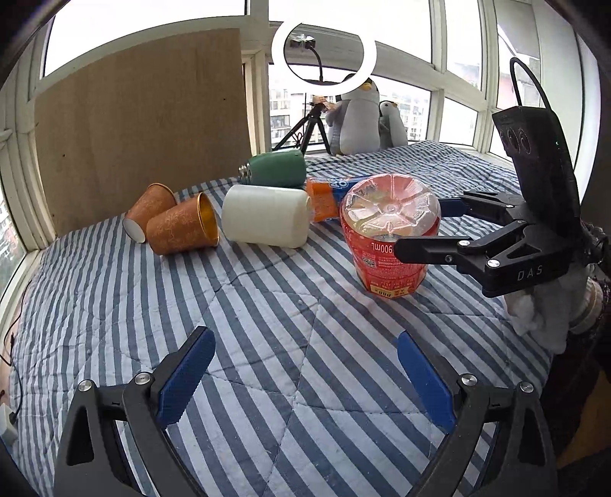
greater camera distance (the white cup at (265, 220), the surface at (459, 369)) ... white cup at (265, 220)
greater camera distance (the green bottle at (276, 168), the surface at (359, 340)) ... green bottle at (276, 168)
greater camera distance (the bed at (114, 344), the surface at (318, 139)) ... surface at (318, 139)
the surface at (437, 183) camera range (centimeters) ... 50.0
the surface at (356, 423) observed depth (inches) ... 5.2
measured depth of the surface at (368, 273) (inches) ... 8.3
